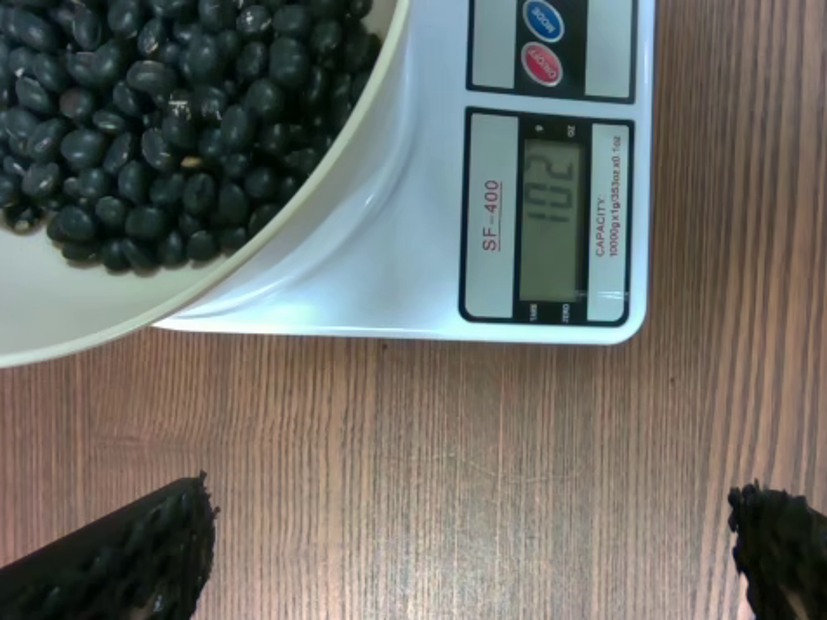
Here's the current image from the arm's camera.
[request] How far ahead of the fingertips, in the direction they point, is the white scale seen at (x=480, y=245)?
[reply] 98 millimetres
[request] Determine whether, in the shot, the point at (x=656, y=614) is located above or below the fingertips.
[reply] below
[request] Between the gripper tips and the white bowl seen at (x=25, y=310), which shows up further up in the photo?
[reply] the white bowl seen at (x=25, y=310)
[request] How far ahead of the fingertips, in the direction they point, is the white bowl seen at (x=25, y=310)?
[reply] 45 millimetres
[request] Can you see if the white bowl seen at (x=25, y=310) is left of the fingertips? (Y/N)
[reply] Y
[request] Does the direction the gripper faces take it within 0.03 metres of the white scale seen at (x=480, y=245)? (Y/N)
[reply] Y
